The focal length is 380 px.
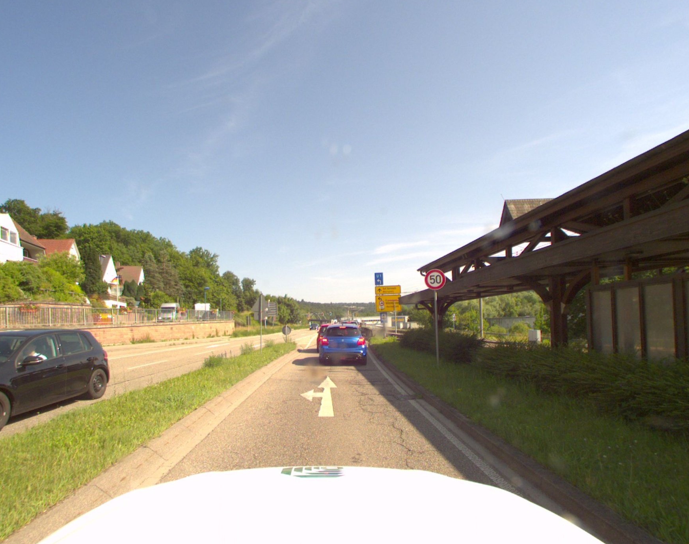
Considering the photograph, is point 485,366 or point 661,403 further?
point 485,366

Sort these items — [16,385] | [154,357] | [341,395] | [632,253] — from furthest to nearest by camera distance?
[154,357] > [632,253] > [341,395] > [16,385]

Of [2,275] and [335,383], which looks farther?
[2,275]

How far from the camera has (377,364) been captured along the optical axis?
13.2m

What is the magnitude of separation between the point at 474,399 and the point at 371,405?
1716mm

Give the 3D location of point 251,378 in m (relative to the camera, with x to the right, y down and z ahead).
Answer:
(-2.38, 2.66, 9.24)

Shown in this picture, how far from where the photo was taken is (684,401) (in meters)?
4.60

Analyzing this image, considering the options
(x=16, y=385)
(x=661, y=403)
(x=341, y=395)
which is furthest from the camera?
(x=341, y=395)

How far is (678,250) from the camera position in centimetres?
841

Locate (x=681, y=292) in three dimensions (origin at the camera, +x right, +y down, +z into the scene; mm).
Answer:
(5070, 351, 6369)

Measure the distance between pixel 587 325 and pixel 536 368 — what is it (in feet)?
5.39

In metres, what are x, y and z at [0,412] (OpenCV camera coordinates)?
(-4.95, 1.97, 4.81)

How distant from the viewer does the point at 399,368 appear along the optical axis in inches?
437

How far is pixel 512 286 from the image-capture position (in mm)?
14029

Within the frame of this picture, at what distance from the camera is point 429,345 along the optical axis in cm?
1571

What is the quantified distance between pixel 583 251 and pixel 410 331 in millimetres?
11766

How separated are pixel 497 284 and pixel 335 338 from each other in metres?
5.87

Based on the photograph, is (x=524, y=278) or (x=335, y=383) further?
(x=524, y=278)

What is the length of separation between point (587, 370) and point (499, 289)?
10395mm

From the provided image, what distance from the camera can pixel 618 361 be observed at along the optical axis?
6.04 m

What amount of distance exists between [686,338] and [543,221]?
229 inches

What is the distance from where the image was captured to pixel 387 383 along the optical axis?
9.14 meters

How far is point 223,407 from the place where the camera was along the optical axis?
6.20m
